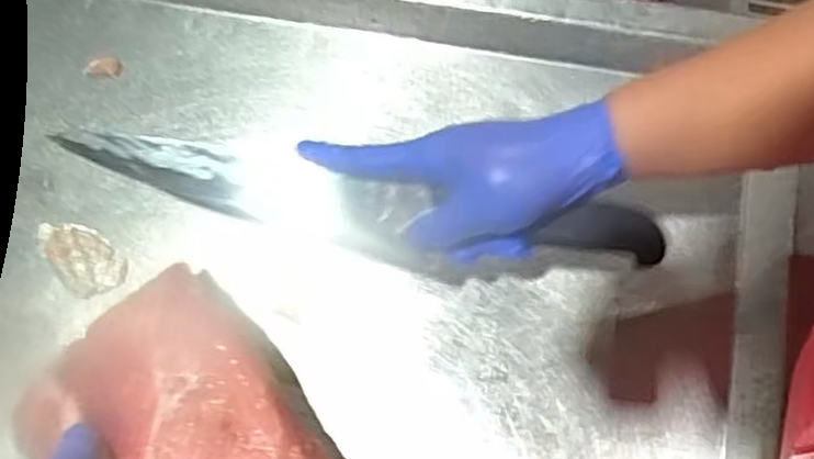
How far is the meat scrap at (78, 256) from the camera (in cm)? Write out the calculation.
Edges: (43, 223), (109, 290)
Physical size parallel to the image plane: about 6.7 cm
Apparent size = sqrt((109 - 43)^2 + (290 - 223)^2) = 94 px
Focal length: about 770 px
Depth = focal length * physical size / apparent size = 770 * 6.7 / 94 = 54.9 cm
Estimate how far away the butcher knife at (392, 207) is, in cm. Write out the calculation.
Edges: (58, 144), (663, 234)
Physical size parallel to the image plane: about 36.2 cm
Apparent size = sqrt((663 - 58)^2 + (234 - 144)^2) = 612 px
Depth = focal length * physical size / apparent size = 770 * 36.2 / 612 = 45.5 cm
